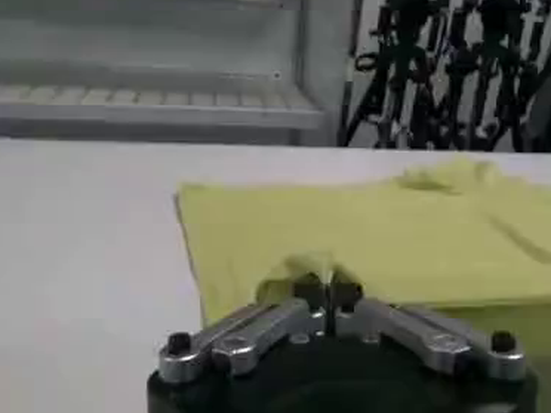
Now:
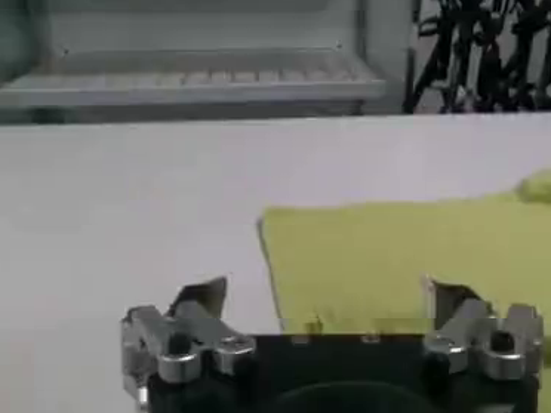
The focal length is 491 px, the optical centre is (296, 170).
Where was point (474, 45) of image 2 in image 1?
[409, 81]
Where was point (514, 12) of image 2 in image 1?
[447, 53]
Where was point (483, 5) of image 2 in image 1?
[419, 44]
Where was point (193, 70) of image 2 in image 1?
[121, 87]
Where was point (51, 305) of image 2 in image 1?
out of view
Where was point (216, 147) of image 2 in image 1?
[132, 172]
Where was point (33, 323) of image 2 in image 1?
out of view
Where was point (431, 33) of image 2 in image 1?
[368, 68]
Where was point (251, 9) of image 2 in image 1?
[187, 30]
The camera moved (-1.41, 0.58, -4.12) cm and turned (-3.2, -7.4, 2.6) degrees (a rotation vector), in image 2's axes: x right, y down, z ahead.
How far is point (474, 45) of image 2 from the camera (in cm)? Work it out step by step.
Match in image 1: (409, 81)
Lens distortion: small
Corrected for the turn = (409, 81) rotated by (3.2, 7.4, -2.6) degrees = (475, 41)
Parallax in y = 41 - 45 = -4 px, too small to triangulate
Depth: about 121.8 cm
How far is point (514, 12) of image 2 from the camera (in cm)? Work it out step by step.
Match in image 1: (447, 53)
Lens distortion: small
Corrected for the turn = (447, 53) rotated by (3.2, 7.4, -2.6) degrees = (516, 8)
Parallax in y = 8 - 12 = -4 px, too small to triangulate
Depth: about 128.4 cm
